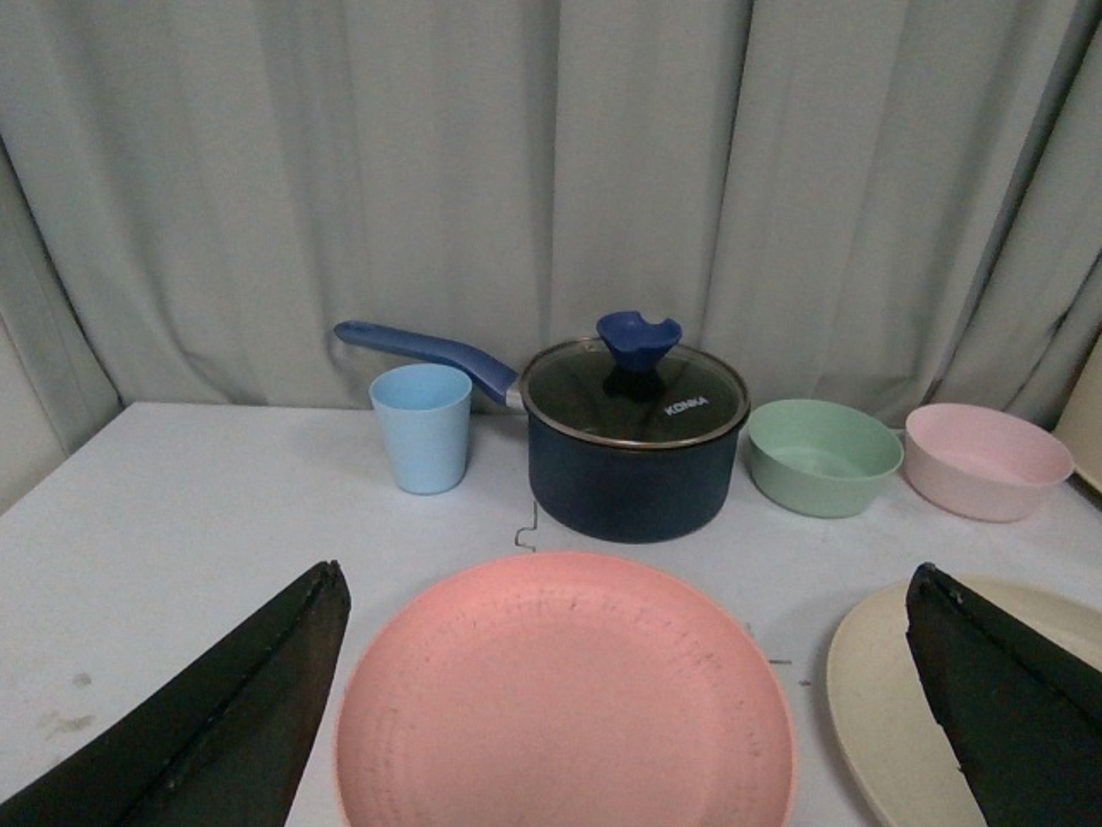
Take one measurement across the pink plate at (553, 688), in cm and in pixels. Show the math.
Real size ≈ 22.3 cm
Opposite edges: (348, 689), (780, 689)
Size in the image = 780 − 348 = 432 px
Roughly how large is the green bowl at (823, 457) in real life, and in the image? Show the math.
Real size ≈ 11.6 cm
Opposite edges: (749, 458), (901, 458)
Size in the image = 901 − 749 = 152 px
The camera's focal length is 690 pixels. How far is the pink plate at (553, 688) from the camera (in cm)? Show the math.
Depth = focal length × real size / size in the image = 690 × 22.3 / 432 = 35.6 cm
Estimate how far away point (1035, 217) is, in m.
0.511
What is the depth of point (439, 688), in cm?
38.2
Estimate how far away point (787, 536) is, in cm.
51.5
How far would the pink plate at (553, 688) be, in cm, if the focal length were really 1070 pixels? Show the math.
Depth = focal length × real size / size in the image = 1070 × 22.3 / 432 = 55.2 cm
